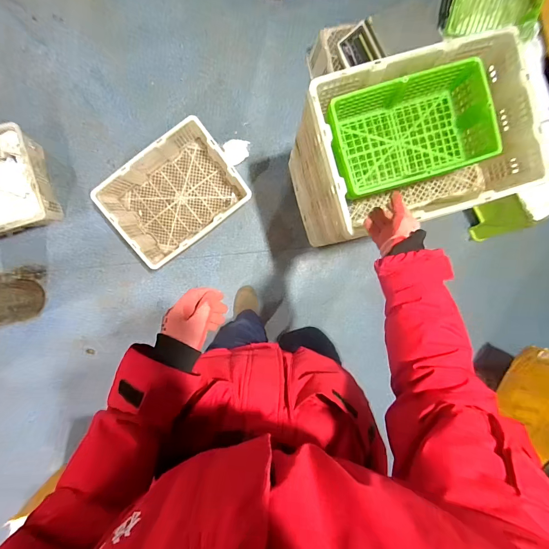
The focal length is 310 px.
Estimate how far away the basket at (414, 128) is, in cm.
71.7
